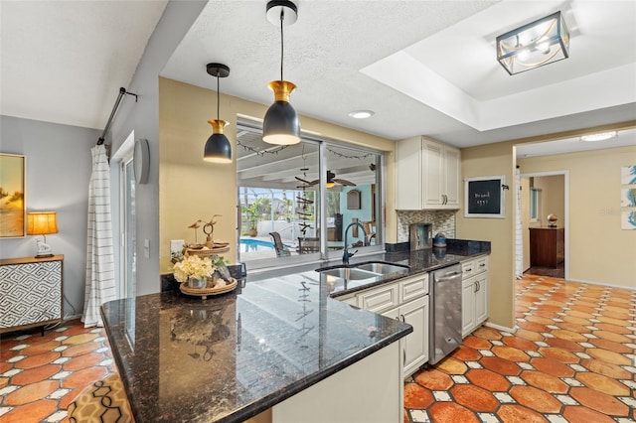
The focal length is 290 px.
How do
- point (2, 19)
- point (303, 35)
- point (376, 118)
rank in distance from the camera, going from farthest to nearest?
point (376, 118) → point (2, 19) → point (303, 35)

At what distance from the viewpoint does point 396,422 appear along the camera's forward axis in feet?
3.80

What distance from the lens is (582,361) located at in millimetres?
2617

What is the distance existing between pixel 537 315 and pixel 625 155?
3.50 m

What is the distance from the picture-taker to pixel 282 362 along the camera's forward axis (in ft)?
2.97

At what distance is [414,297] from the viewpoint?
2.37m

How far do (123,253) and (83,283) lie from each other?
92cm

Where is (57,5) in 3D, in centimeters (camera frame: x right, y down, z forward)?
(-140, -110, 156)

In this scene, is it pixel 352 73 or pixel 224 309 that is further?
pixel 352 73

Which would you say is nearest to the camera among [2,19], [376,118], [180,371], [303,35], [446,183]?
[180,371]

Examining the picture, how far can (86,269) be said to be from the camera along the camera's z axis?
353cm

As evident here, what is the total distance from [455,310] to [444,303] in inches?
8.1

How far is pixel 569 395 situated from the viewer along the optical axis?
2150 mm

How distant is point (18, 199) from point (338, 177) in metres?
3.62

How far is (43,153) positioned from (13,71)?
1630 mm

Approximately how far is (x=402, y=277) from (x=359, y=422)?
1.34 metres

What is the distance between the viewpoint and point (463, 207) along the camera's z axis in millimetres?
3721

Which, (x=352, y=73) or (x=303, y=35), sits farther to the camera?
(x=352, y=73)

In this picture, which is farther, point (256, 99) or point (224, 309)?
point (256, 99)

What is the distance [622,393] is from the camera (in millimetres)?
2174

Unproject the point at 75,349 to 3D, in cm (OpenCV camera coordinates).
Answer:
(-239, 135, 287)

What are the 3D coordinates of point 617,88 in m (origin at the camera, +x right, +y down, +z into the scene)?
(2.23, -0.92, 2.17)

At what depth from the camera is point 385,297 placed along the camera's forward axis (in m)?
2.13
